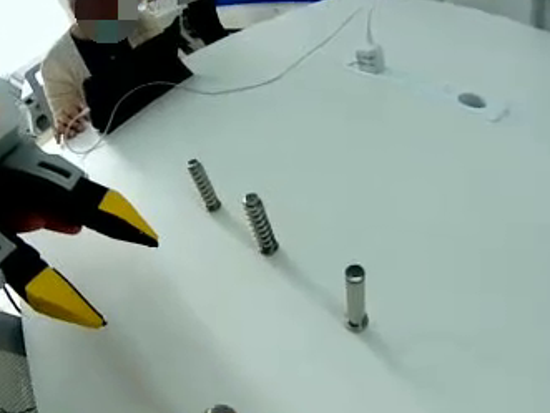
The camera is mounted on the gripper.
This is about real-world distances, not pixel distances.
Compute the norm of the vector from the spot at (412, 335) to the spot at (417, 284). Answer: roughly 0.041 m
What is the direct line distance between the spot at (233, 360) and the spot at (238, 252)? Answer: roughly 0.099 m
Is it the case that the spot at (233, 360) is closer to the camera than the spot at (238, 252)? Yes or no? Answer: yes
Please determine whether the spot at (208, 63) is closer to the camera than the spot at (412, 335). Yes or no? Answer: no
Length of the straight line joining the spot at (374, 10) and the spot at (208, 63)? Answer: roughly 0.466 m
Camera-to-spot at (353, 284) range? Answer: roughly 0.186 m
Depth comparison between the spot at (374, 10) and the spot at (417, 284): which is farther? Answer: the spot at (374, 10)
